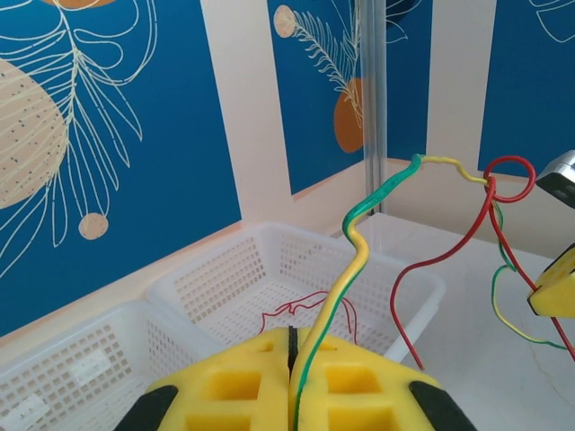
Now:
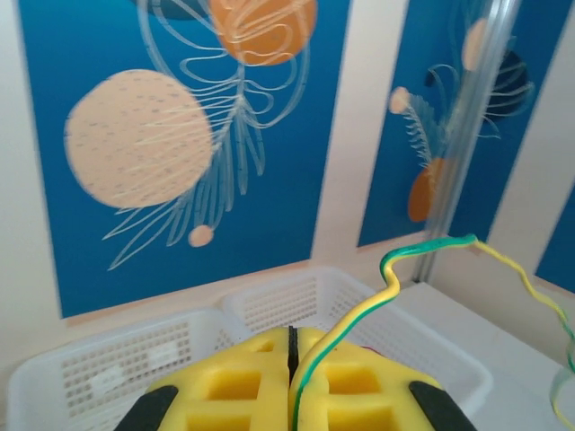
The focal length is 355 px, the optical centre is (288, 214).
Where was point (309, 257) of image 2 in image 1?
[240, 218]
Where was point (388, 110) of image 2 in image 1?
[276, 35]
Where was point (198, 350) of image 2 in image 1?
[132, 351]
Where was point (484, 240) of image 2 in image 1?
[424, 151]
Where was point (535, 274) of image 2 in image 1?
[478, 169]
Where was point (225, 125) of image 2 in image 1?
[70, 90]
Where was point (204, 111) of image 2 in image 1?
[33, 78]
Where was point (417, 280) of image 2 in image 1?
[372, 213]
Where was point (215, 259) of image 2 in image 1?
[122, 248]
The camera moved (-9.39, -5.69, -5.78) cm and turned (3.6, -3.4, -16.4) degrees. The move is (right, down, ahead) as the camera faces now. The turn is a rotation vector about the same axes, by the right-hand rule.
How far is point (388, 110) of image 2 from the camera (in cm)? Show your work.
In image 1: (276, 35)
Lens distortion: small
With the camera's turn undone = (276, 35) rotated by (-3.6, 3.4, 16.4) degrees = (343, 68)
Disparity in x = 343 - 388 = -45 px
Pixels from centre = 343 - 288 = 55 px
Depth = (focal length * move right - pixels from centre * move ahead) / disparity = (355 * (-9.39) - 55 * (-5.78)) / (-45) = (-3333.45 - (-317.9)) / (-45) = -3015.55 / (-45) = 67.0 cm
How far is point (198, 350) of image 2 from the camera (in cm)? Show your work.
In image 1: (132, 351)
Lens distortion: small
With the camera's turn undone = (132, 351) rotated by (-3.6, 3.4, 16.4) degrees = (118, 326)
Disparity in x = 118 - 198 = -80 px
Pixels from centre = 118 - 288 = -170 px
Depth = (focal length * move right - pixels from centre * move ahead) / disparity = (355 * (-9.39) - (-170) * (-5.78)) / (-80) = (-3333.45 - 982.6) / (-80) = -4316.05 / (-80) = 54.0 cm
